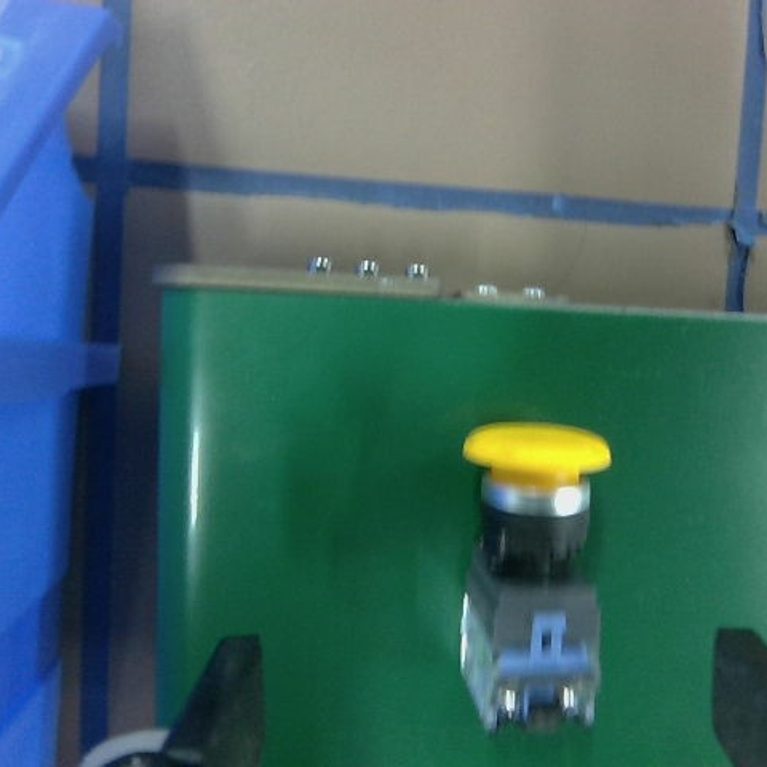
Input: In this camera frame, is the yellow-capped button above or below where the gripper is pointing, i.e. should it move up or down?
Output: up
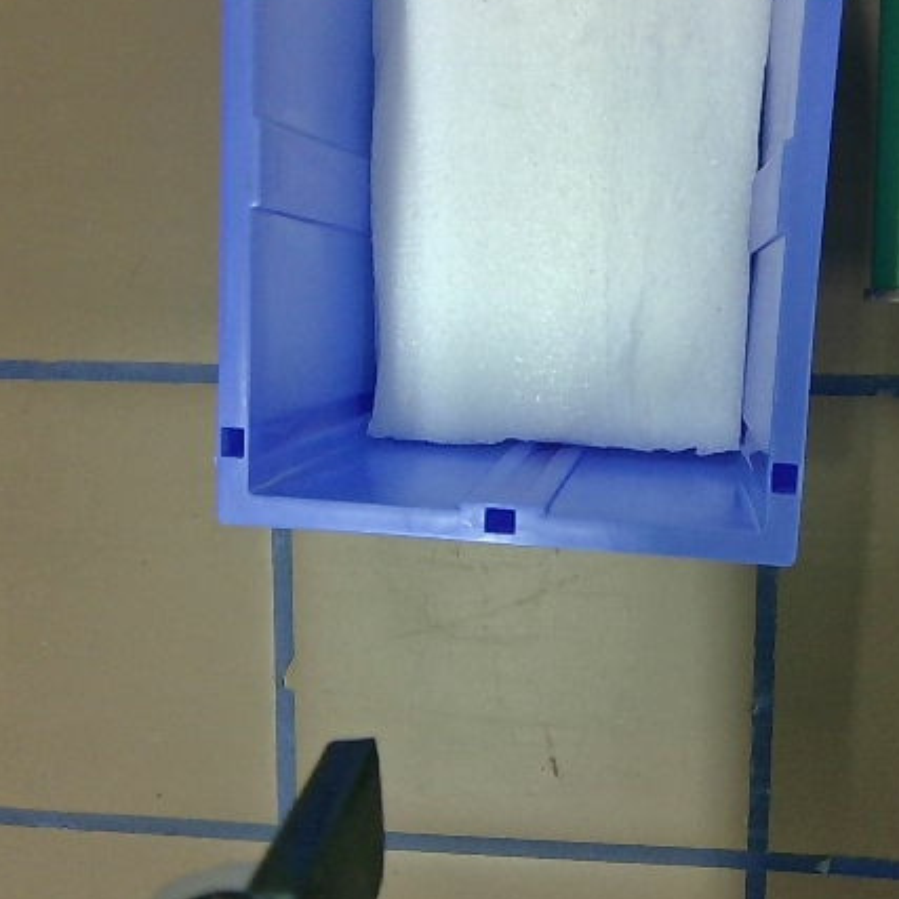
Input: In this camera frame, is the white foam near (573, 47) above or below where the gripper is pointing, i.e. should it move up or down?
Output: up
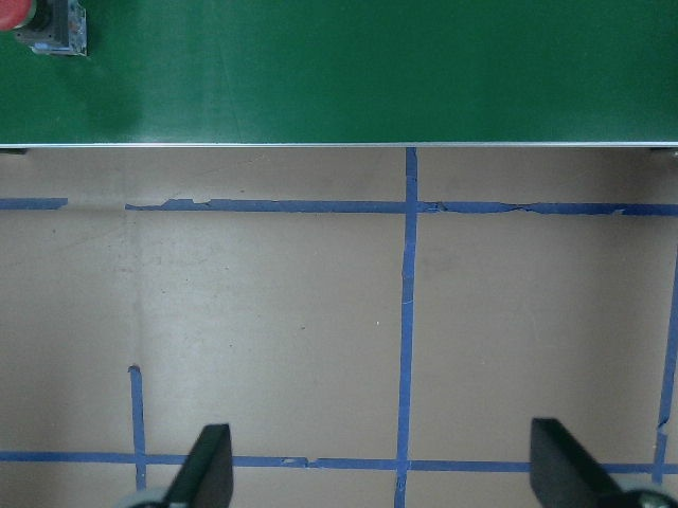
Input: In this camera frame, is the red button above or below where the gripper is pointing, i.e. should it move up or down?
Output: up
